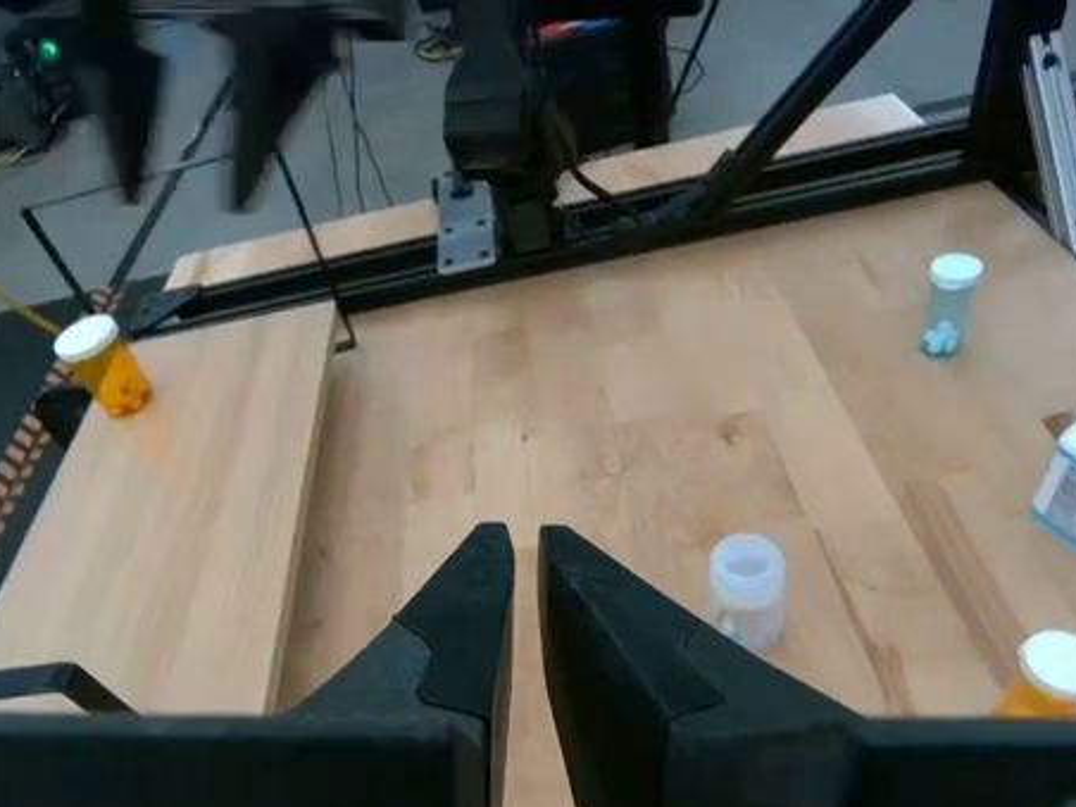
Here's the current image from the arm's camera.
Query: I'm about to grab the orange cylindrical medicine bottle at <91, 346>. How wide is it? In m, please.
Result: 0.039 m
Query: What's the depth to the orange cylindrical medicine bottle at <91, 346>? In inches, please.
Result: 20.9 in
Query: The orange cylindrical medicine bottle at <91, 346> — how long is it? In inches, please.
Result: 3.0 in
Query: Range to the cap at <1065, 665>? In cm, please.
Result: 28.2 cm
